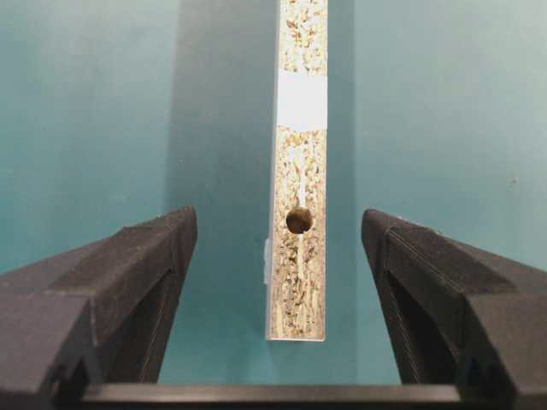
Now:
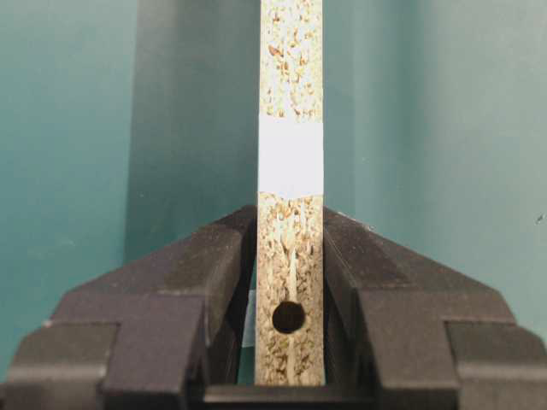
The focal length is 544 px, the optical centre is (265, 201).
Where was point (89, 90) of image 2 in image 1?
[139, 76]
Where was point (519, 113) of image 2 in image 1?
[495, 97]
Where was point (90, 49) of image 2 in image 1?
[140, 44]
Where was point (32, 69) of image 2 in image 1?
[93, 59]
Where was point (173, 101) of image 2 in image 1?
[208, 85]
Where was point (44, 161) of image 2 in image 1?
[101, 132]
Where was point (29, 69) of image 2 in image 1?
[91, 59]
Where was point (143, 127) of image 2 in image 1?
[183, 106]
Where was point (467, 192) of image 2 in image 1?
[453, 161]
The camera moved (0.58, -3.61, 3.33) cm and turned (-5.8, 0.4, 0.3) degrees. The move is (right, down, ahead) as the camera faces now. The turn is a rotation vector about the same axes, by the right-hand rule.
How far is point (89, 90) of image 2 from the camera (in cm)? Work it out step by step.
Same point in image 1: (139, 76)
Lens distortion: small
Corrected for the turn = (139, 76) rotated by (5.8, -0.4, -0.3) degrees = (130, 17)
Parallax in y = 17 − 90 = -73 px
Pixels from centre = 17 − 201 = -184 px
Depth = (focal length × move down − pixels from centre × move ahead) / parallax = (544 × (-3.61) − (-184) × 3.33) / (-73) = (-1963.84 − (-612.72)) / (-73) = -1351.12 / (-73) = 18.5 cm
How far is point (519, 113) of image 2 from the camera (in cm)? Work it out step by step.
Same point in image 1: (495, 97)
Lens distortion: small
Corrected for the turn = (495, 97) rotated by (5.8, -0.4, -0.3) degrees = (496, 38)
Parallax in y = 38 − 113 = -75 px
Pixels from centre = 38 − 201 = -163 px
Depth = (focal length × move down − pixels from centre × move ahead) / parallax = (544 × (-3.61) − (-163) × 3.33) / (-75) = (-1963.84 − (-542.79)) / (-75) = -1421.05 / (-75) = 18.9 cm
